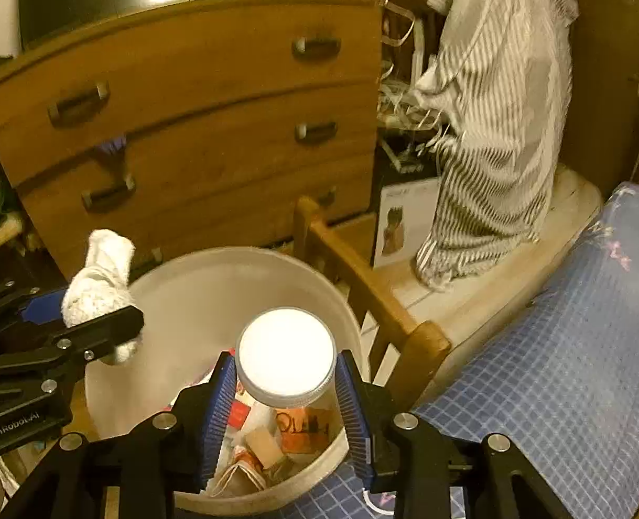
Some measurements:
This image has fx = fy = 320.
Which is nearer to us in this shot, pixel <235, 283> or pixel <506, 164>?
Pixel <235, 283>.

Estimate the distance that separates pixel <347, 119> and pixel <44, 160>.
Roughly 0.61 metres.

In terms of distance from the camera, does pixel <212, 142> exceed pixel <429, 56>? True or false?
False.

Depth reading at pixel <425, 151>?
Roughly 0.87 metres.

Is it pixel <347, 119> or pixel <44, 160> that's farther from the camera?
Pixel <347, 119>.

